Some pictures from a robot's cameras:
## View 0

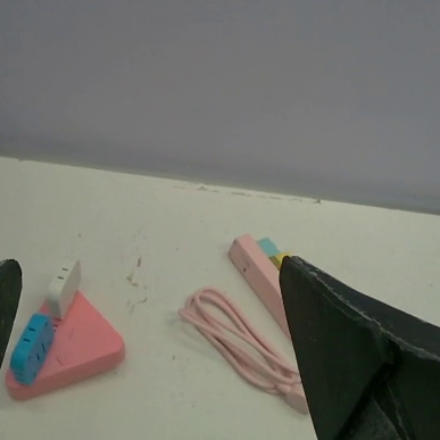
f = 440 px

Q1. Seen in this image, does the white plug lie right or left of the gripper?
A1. left

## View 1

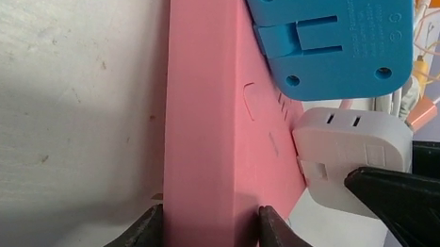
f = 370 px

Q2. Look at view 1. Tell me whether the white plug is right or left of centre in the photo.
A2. right

